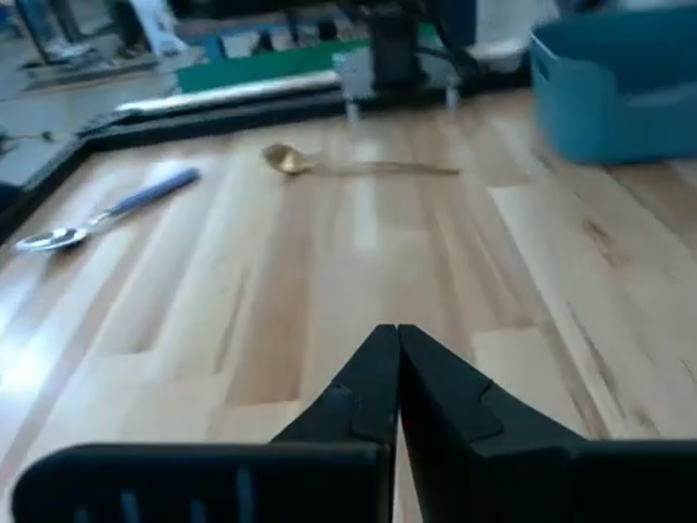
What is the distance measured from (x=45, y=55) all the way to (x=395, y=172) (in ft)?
19.39

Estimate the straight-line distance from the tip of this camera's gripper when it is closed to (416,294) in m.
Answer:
0.17

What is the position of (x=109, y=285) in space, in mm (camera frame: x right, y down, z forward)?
(-169, 17, 334)

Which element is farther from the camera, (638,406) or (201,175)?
(201,175)

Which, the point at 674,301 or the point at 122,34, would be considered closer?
the point at 674,301

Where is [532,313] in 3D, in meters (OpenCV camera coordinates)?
(0.098, 0.028, 0.249)

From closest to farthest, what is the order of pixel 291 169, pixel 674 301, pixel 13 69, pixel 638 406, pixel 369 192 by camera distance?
pixel 638 406 → pixel 674 301 → pixel 369 192 → pixel 291 169 → pixel 13 69

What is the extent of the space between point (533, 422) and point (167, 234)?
362 millimetres

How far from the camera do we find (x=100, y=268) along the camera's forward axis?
354 mm

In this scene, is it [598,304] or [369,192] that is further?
[369,192]

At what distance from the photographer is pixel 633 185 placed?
1.076 ft

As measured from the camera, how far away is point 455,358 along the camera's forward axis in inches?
3.33

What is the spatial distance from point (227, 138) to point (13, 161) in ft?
11.48

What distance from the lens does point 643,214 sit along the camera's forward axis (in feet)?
0.99

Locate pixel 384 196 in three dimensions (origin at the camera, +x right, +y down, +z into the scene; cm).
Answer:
(2.8, -5.1, 37.1)

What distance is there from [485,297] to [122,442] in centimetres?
20.2

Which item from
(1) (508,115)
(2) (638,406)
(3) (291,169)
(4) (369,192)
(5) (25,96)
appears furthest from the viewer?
(5) (25,96)

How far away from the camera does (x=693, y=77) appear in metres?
0.41

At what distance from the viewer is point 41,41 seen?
5.08 meters

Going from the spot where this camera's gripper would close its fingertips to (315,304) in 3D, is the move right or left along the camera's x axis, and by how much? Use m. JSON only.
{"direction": "left", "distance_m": 0.031}

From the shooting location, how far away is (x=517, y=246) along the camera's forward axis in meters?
0.30

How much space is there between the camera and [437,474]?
0.235 ft

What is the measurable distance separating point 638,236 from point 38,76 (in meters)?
5.83

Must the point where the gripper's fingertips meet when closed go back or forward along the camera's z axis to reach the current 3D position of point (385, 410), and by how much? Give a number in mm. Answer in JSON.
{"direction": "back", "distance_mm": 44}

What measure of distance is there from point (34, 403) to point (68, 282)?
0.374 feet

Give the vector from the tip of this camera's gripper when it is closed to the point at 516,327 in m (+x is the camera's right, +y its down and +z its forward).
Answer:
(0.076, 0.014, 0.134)

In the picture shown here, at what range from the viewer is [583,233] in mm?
296
